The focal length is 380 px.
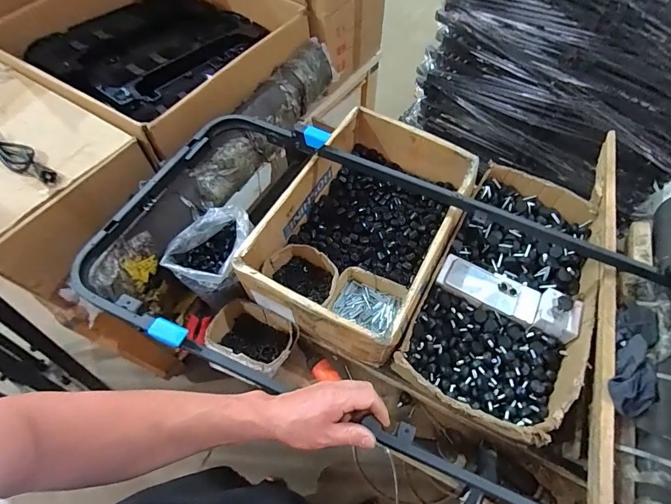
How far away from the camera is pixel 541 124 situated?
4.357 feet

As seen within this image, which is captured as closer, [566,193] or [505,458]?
[505,458]

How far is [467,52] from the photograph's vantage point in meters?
1.386

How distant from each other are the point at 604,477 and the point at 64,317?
1091 mm

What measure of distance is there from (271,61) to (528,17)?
0.823 metres

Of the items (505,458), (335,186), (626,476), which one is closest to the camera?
(626,476)

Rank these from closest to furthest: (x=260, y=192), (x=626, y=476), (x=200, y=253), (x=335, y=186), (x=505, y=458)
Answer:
1. (x=626, y=476)
2. (x=505, y=458)
3. (x=200, y=253)
4. (x=335, y=186)
5. (x=260, y=192)

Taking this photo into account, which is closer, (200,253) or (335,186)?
(200,253)

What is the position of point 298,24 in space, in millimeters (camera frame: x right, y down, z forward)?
(-94, -611, 1030)

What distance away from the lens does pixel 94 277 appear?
28.74 inches

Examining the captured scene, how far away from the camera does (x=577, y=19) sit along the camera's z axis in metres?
1.052

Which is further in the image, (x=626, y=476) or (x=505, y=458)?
(x=505, y=458)

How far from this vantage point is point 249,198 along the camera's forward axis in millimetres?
1264

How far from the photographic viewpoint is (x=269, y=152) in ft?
3.109

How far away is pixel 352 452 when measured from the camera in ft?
4.385

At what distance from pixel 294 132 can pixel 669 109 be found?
3.824 ft

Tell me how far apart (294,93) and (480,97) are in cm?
84.9

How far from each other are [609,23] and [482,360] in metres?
1.047

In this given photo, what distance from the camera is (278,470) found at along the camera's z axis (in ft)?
4.334

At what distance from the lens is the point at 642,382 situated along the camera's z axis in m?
0.604

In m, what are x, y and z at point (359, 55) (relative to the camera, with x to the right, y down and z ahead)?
(0.084, -0.653, 1.253)

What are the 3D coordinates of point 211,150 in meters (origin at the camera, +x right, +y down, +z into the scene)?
(-0.262, -0.219, 0.849)

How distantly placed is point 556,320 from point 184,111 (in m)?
0.917
